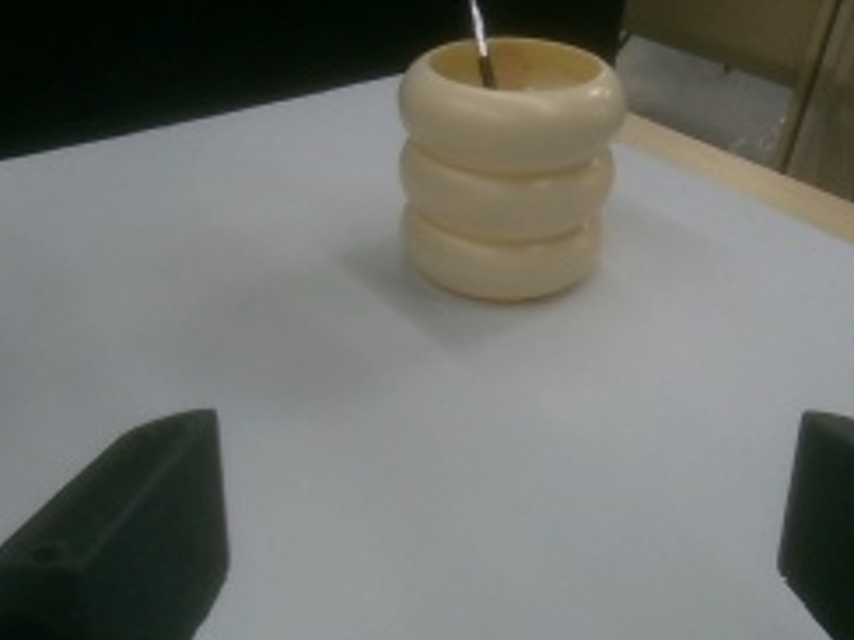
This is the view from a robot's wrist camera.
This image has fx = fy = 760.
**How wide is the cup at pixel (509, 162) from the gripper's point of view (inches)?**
3.8

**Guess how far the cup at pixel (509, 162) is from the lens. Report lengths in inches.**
12.3

